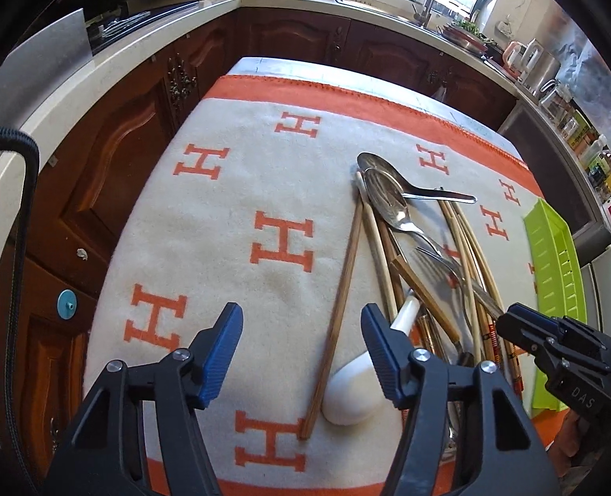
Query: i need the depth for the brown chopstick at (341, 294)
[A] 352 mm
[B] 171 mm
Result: B
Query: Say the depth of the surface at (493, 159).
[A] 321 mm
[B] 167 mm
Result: A
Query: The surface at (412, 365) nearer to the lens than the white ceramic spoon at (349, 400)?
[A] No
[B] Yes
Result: B
